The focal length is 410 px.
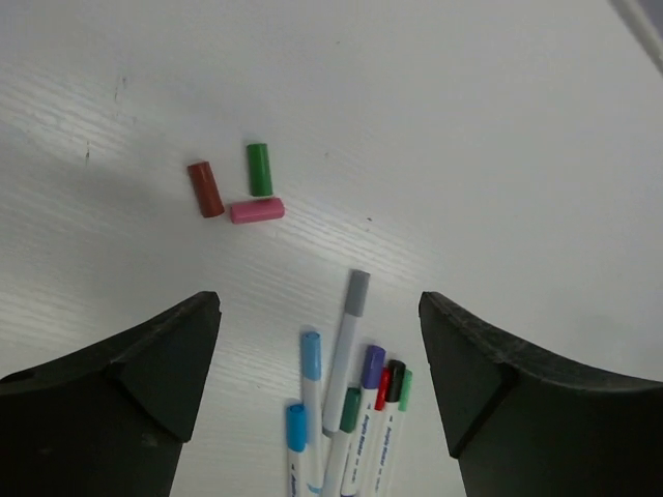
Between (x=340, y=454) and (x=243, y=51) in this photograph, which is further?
(x=340, y=454)

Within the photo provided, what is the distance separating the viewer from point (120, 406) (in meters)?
0.08

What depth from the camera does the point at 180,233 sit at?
22.7 cm

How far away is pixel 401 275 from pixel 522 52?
199 millimetres

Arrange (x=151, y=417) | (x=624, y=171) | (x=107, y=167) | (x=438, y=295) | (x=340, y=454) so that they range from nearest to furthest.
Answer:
(x=151, y=417) → (x=438, y=295) → (x=107, y=167) → (x=340, y=454) → (x=624, y=171)

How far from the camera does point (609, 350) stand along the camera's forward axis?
44.3 cm

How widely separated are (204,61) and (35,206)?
0.370ft

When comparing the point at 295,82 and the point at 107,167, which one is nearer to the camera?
the point at 107,167

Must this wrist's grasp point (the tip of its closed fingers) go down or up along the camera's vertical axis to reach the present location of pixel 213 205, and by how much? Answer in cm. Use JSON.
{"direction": "up", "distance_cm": 4.3}

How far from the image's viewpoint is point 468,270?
1.079ft

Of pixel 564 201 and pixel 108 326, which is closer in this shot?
pixel 108 326

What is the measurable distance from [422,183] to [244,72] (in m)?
0.14

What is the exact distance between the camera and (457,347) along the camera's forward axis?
104 mm

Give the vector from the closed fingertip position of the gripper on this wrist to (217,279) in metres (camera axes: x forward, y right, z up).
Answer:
(0.091, -0.064, 0.002)

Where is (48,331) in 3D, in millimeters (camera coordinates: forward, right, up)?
(208, -148, -40)

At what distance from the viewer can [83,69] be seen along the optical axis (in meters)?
0.19

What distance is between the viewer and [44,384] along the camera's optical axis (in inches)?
2.61

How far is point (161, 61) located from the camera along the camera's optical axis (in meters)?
0.21

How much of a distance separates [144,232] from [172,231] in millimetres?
14

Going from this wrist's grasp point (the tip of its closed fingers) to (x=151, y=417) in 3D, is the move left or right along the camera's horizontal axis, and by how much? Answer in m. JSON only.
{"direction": "left", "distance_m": 0.037}

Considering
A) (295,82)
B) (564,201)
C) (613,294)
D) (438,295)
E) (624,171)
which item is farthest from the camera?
(613,294)

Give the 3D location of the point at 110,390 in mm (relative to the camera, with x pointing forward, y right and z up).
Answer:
(77, -43, -26)

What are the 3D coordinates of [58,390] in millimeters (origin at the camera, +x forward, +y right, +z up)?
(64, -44, -22)

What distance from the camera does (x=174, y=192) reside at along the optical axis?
222mm

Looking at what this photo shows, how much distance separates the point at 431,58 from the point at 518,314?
23.1cm

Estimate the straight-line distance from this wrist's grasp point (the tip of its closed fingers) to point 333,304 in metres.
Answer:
0.13

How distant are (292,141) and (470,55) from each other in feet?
0.50
